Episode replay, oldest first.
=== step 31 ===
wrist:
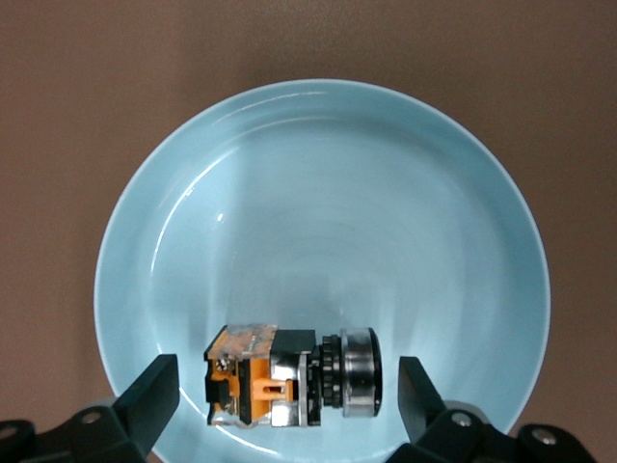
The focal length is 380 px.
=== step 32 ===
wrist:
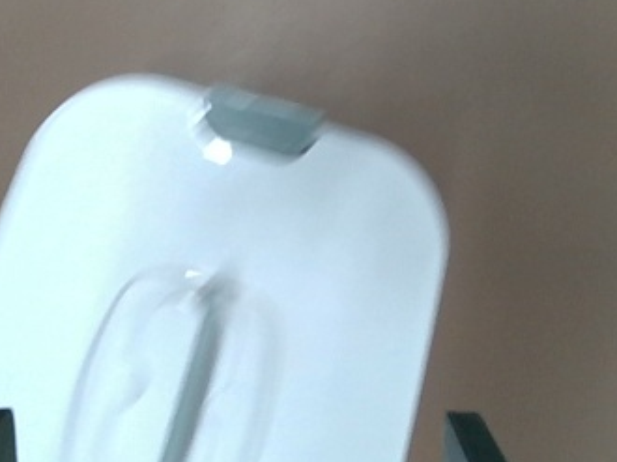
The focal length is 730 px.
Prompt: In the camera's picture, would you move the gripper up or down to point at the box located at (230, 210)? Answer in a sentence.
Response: The gripper should go up.

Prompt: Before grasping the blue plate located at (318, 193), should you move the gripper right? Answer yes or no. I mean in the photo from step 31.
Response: Yes.

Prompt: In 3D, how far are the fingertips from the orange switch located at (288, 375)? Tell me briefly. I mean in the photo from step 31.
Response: About 34 millimeters.

